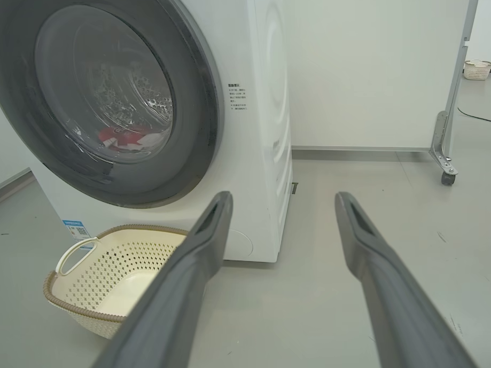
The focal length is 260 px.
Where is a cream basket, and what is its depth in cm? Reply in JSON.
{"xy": [96, 291], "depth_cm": 60.1}
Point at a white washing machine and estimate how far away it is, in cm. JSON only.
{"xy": [137, 73], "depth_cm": 48.2}
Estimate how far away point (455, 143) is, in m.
1.208
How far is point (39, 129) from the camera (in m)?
0.478
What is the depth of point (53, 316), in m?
0.592
